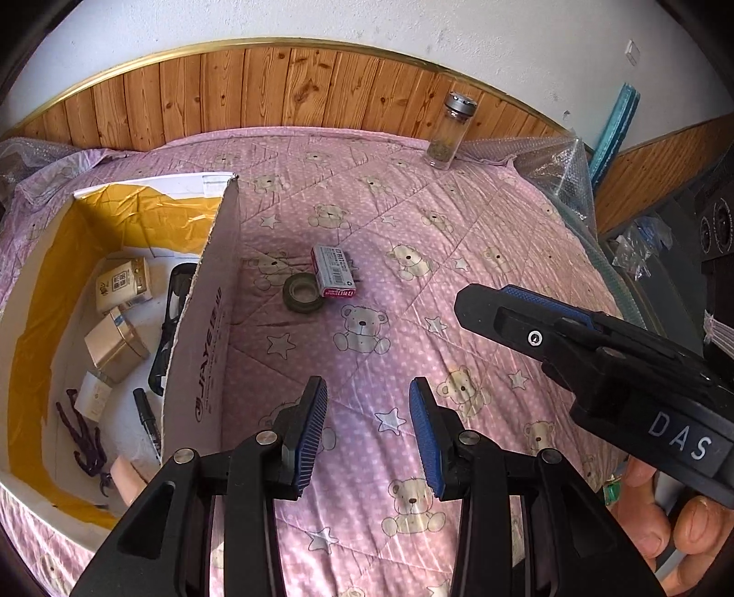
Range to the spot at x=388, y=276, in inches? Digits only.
13.6

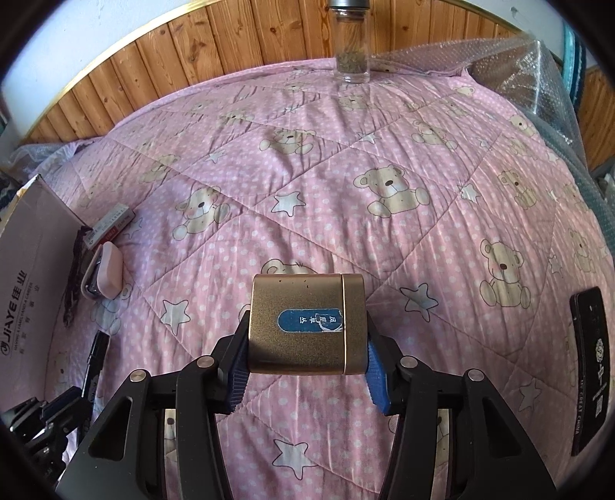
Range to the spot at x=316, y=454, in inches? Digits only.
3.9

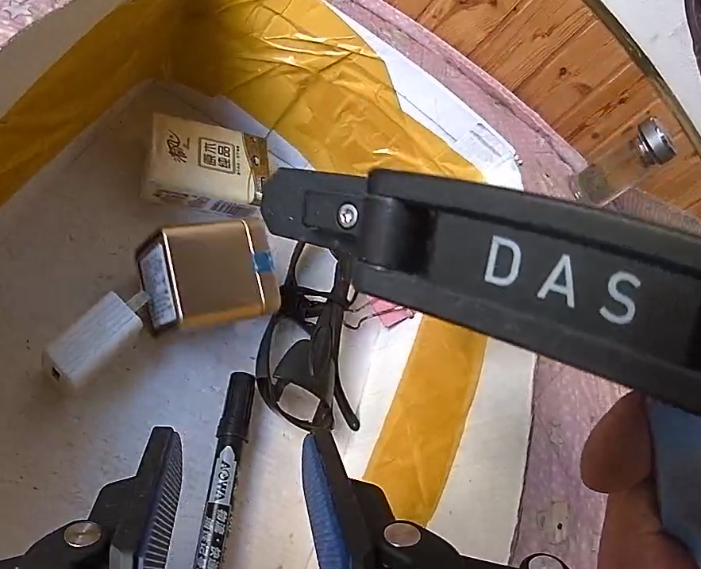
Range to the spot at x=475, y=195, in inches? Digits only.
2.4

